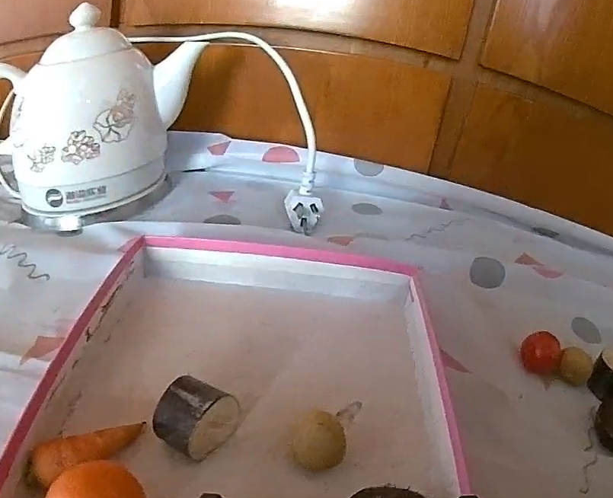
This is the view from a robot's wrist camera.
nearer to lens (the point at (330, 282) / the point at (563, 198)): the point at (330, 282)
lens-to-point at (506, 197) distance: 19.8 inches
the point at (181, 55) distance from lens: 15.0 inches
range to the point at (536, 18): 15.9 inches
